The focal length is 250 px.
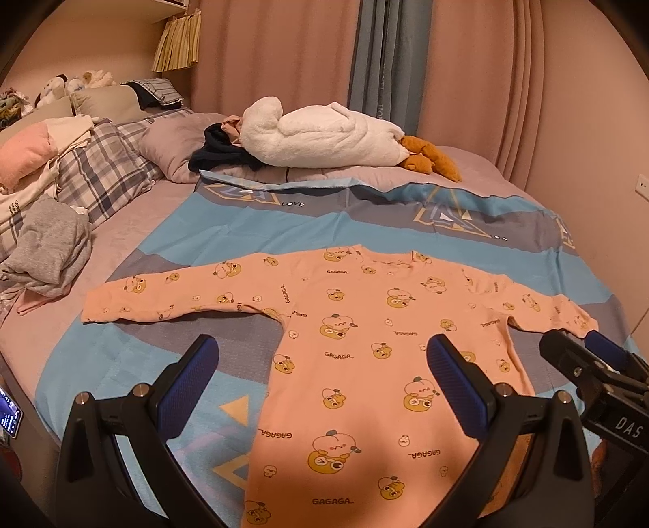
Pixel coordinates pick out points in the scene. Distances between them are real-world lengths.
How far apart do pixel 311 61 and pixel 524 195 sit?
1295mm

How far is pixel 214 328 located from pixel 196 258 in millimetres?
172

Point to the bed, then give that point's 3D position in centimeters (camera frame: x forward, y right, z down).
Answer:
(142, 227), at (49.3, -45.6, -9.5)

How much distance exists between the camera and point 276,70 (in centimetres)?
110.1

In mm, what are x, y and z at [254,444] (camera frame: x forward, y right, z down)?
(180, -66, 165)

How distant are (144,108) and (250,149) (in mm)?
823

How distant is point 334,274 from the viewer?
1.321 feet

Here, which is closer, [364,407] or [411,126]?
[364,407]

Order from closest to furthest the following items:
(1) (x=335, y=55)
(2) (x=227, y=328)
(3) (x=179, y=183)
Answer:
(2) (x=227, y=328) → (3) (x=179, y=183) → (1) (x=335, y=55)

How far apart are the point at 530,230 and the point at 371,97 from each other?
1.059m

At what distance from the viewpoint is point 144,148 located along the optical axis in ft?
2.199

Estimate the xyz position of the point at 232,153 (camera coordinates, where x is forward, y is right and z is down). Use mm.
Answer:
(662, -282, -339)

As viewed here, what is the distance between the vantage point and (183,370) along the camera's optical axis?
0.077 meters

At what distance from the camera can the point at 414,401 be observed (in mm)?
230

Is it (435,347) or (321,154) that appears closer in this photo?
(435,347)

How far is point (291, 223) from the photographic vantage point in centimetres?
53.6

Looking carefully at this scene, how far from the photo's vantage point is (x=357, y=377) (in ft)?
0.835

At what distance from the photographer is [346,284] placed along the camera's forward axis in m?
0.383
